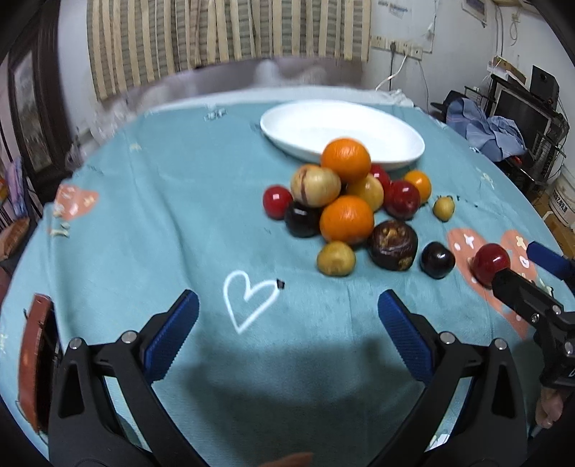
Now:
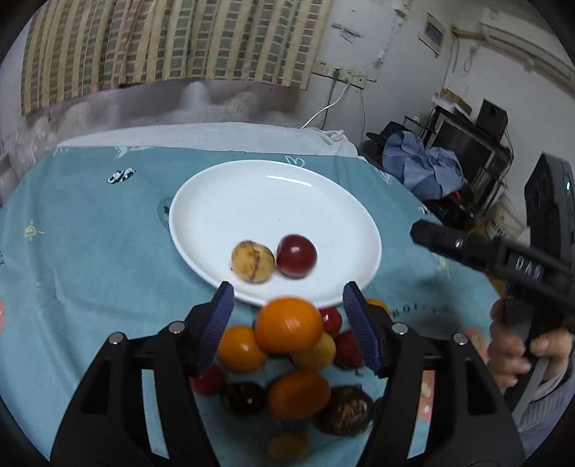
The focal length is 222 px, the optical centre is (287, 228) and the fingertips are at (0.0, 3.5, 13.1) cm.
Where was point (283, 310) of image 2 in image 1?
[340, 143]
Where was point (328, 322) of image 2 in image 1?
[378, 176]
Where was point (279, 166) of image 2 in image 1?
[344, 105]
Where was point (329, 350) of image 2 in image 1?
[377, 190]
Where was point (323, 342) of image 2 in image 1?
[372, 183]
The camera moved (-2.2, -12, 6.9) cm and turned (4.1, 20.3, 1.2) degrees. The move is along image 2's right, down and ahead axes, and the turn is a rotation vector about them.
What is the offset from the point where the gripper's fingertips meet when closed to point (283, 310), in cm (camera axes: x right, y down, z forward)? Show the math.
Match in image 1: (340, 143)
Lens distortion: too large to triangulate
Depth by eye ~ 13.0 cm
Right of the camera ~ -0.3 cm
Down from the camera ~ 5.1 cm
From the fingertips = (right, down, depth) - fingertips = (-0.3, 5.1, 13.0) - (0.0, 3.5, 13.1) = (-0.3, 1.6, -0.1) cm
Between the fingers? maybe
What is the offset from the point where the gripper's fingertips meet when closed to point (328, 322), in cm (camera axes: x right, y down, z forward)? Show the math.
Match in image 1: (378, 176)
Lens distortion: too large to triangulate
Depth by eye ~ 17.3 cm
Right of the camera ~ 3.5 cm
Down from the camera ~ 8.0 cm
From the fingertips = (right, down, depth) - fingertips = (3.5, 8.0, 17.3) - (0.0, 3.5, 13.1) = (3.5, 4.5, 4.2) cm
Between the fingers? no
